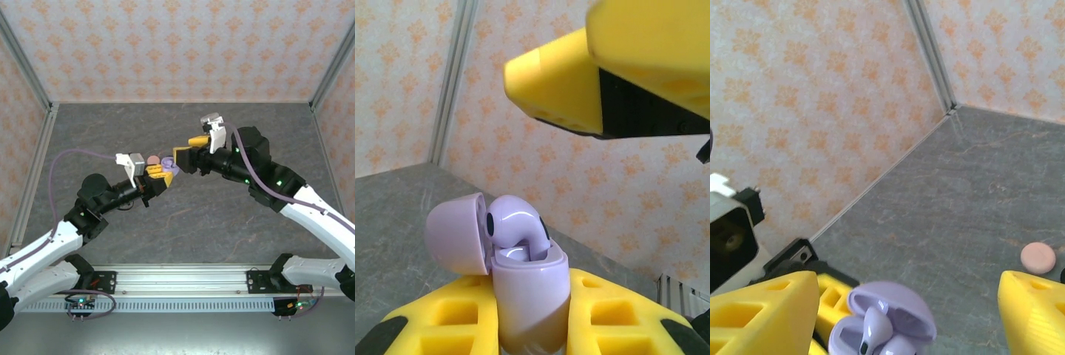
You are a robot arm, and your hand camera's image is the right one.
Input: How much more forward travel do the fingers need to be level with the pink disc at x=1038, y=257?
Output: approximately 0.268 m
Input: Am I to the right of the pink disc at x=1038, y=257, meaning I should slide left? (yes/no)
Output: no
